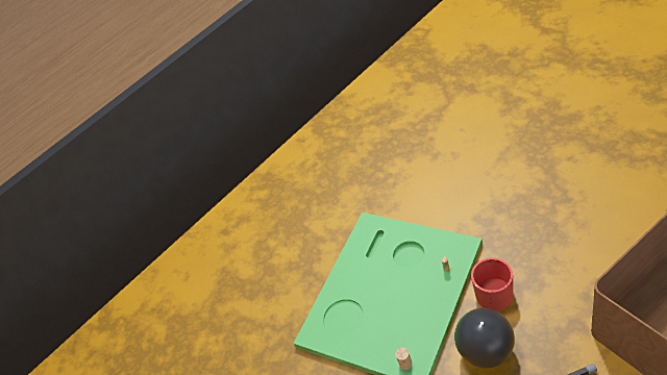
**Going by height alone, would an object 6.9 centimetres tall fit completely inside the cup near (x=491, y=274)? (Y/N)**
N.

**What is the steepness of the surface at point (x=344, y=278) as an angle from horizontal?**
Approximately 0 degrees.

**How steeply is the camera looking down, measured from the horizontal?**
Approximately 46 degrees.

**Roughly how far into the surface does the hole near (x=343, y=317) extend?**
Approximately 0.4 centimetres.

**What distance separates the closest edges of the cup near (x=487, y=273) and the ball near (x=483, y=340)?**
Approximately 2.0 centimetres.

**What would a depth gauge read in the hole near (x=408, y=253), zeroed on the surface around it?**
Approximately 0.7 centimetres.

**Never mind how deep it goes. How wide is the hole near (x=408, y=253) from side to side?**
Approximately 4.2 centimetres.

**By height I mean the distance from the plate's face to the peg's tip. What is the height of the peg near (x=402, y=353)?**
Approximately 2.5 centimetres.

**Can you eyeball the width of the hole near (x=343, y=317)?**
Approximately 5.2 centimetres.

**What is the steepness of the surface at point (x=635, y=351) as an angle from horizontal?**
Approximately 90 degrees.

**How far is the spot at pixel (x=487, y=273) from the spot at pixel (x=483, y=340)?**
Approximately 12.3 centimetres.

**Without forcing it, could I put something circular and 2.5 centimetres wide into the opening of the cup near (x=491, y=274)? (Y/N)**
Y.

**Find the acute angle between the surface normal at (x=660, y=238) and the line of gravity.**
Approximately 90 degrees.

